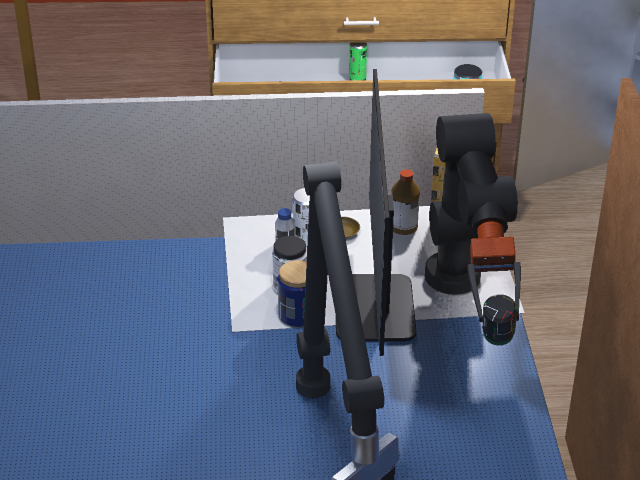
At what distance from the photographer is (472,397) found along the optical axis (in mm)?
2724

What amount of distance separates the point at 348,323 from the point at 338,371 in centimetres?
58.1

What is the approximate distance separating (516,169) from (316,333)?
2022 millimetres

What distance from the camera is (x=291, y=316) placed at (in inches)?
113.04

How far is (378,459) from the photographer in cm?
226.4

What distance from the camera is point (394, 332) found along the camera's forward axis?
286.5 centimetres

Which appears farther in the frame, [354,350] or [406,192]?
[406,192]

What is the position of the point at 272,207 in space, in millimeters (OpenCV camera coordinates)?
(-123, -84, 3528)

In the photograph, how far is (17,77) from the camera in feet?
16.885

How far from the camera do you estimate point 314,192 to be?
2.335m

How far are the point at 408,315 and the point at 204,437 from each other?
545 millimetres

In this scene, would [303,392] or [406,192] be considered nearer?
[303,392]

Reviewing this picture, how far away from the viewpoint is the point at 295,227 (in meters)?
3.100

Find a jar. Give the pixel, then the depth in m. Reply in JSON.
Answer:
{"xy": [292, 293], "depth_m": 2.833}

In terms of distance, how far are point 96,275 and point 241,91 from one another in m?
1.017

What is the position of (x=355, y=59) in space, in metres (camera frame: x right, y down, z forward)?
(0.106, -0.540, 4.074)

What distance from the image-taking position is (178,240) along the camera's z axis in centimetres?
313.9
